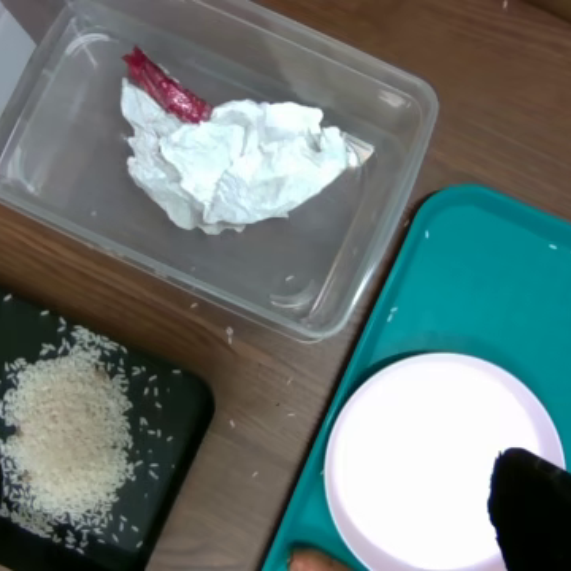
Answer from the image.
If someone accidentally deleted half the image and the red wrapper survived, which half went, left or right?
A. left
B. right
B
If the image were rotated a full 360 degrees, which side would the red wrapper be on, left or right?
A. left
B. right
A
